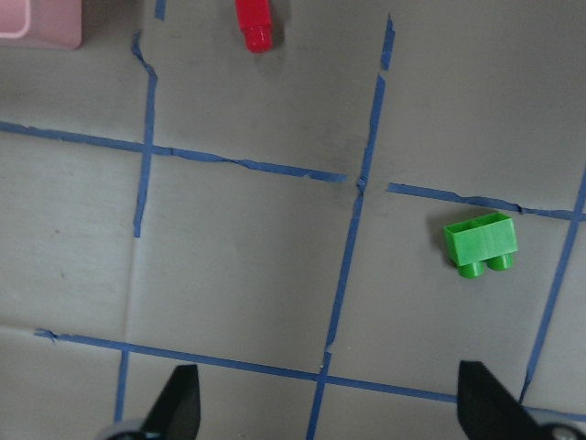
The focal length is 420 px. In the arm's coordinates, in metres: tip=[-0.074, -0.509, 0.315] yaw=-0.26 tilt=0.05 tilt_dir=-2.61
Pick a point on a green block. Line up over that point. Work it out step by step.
Green block: at (482, 238)
Where the gripper would land: (316, 235)
Gap right in the picture ≈ 0.172 m
Gap up in the picture ≈ 0.001 m
Picture right, in the arm's axes = (cos(yaw), sin(yaw)) = (cos(-0.26), sin(-0.26)) = (0.966, -0.257)
Picture up, in the arm's axes = (-sin(yaw), cos(yaw)) = (0.257, 0.966)
Move = gap right * picture right + gap up * picture up = 0.172 * (0.966, -0.257) + 0.001 * (0.257, 0.966) = (0.166, -0.043) m
Target = tip + move = (-0.074, -0.509) + (0.166, -0.043) = (0.092, -0.552) m
Distance to move = sqrt(0.166^2 + (-0.043)^2) = 0.171 m
Lined up to begin with (within 0.02 m)? 0.171 >= 0.02, so no
